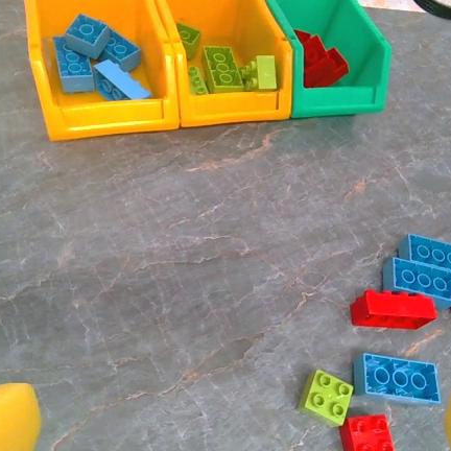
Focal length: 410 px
the lime green lego located at column 326, row 397 width across = 3 centimetres.
the blue brick located at column 400, row 380 z-depth = 33 centimetres.
lens-to-yellow bin located at column 242, row 25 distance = 48 centimetres.
the lime green lego located at column 326, row 397 camera range = 31 centimetres.
